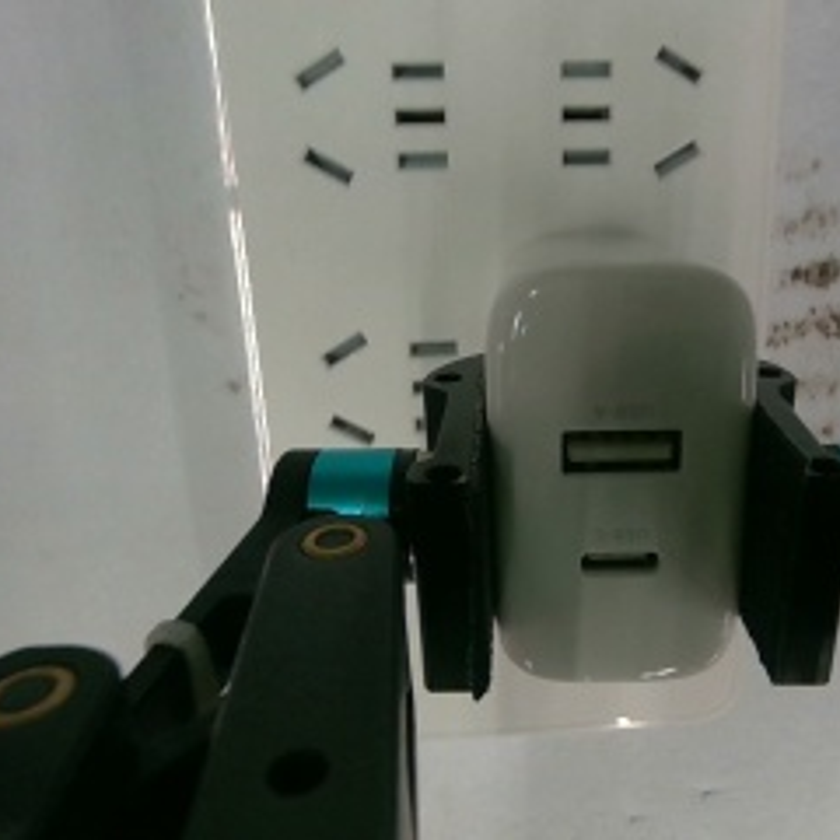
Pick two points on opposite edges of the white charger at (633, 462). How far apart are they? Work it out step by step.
True size: about 3.1 cm
Endpoints: (495, 462), (743, 462)
Size in pixels = 743 - 495 = 248 px
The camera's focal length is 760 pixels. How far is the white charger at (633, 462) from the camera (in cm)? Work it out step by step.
Distance from the camera = focal length * true size / size in pixels = 760 * 3.1 / 248 = 9.5 cm
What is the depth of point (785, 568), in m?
0.086
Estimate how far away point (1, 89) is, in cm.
13.3
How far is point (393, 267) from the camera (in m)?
0.120
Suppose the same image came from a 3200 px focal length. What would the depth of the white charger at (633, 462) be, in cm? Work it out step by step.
Distance from the camera = focal length * true size / size in pixels = 3200 * 3.1 / 248 = 40.0 cm
